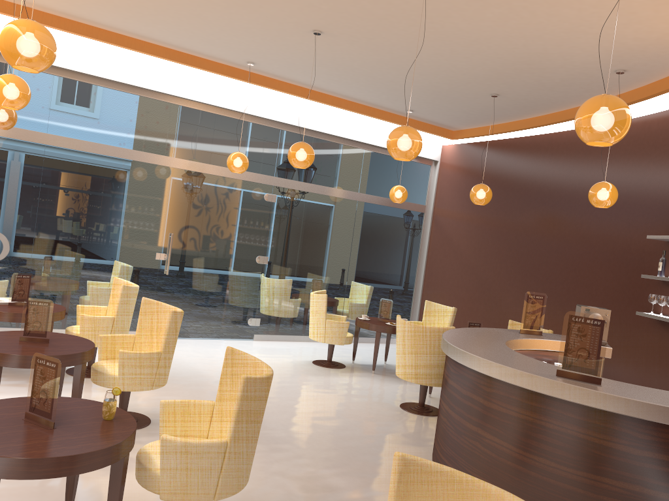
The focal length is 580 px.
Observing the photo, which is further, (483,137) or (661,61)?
(483,137)

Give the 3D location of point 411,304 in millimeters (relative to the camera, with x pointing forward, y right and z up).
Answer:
(10942, 1462, -1018)

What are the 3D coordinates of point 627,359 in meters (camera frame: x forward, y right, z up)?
(6.95, 3.51, -1.30)

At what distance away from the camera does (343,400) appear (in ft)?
21.2

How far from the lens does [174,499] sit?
289 cm

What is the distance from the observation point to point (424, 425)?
592 cm

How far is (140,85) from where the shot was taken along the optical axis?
795 cm

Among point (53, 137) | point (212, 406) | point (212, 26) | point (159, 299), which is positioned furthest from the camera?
point (159, 299)

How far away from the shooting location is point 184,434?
3.49 meters

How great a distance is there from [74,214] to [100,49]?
2.21m

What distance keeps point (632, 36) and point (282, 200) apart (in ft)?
17.9

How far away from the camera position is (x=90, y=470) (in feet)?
8.49

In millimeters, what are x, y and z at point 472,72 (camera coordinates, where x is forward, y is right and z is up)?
(7035, 1670, 2162)

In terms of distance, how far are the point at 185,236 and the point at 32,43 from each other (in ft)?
17.8

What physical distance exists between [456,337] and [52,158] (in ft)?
18.9

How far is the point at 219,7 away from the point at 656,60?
4510 mm

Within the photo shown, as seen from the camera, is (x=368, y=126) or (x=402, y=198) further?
(x=368, y=126)

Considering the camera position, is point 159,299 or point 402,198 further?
point 402,198

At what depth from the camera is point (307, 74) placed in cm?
806

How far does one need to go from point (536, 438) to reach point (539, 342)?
194 centimetres

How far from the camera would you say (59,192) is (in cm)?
760

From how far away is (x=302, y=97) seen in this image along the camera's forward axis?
882 centimetres

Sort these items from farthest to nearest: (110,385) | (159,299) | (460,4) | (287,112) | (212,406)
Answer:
1. (287,112)
2. (159,299)
3. (460,4)
4. (110,385)
5. (212,406)
